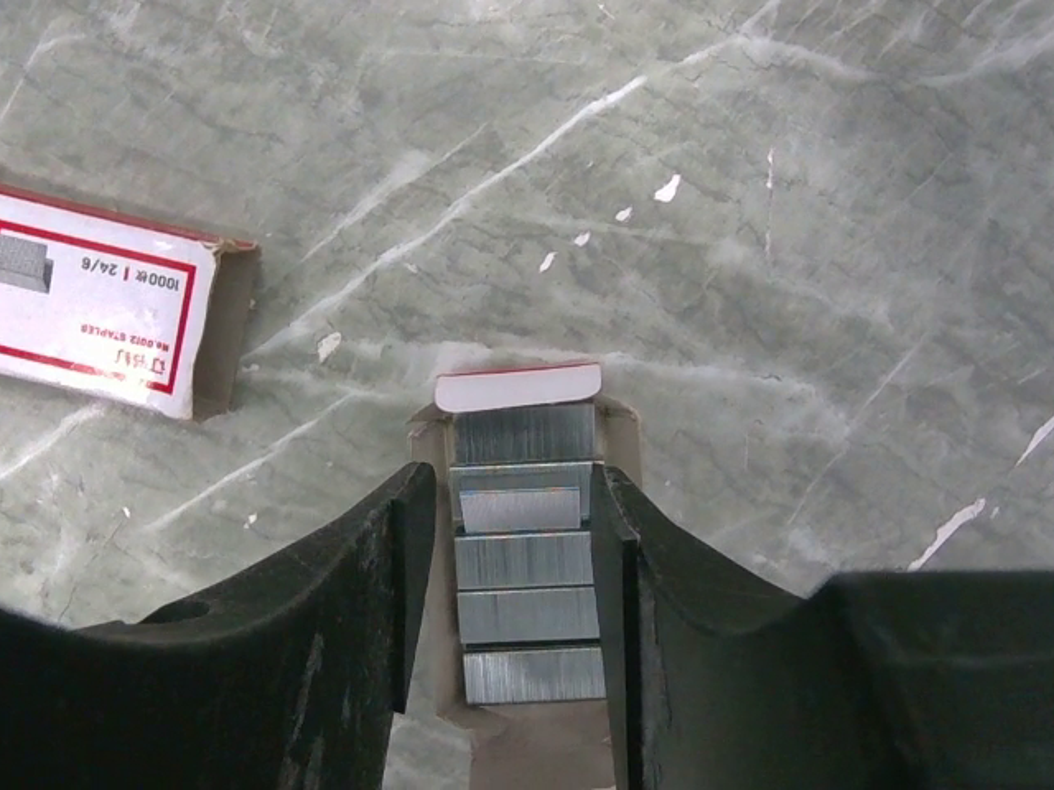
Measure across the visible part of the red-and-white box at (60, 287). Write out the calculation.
True size ≈ 3.7 cm
Endpoints: (39, 380), (81, 204)
Size in pixels = √((81 - 39)² + (380 - 204)²) = 181 px
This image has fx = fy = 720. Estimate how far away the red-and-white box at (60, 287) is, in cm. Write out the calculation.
Distance = focal length × true size / size in pixels = 720 × 3.7 / 181 = 14.7 cm
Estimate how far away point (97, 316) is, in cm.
14.5
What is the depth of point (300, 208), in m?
0.16
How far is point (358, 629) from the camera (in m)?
0.09
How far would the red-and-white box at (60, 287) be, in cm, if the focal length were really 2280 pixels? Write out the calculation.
Distance = focal length × true size / size in pixels = 2280 × 3.7 / 181 = 46.6 cm
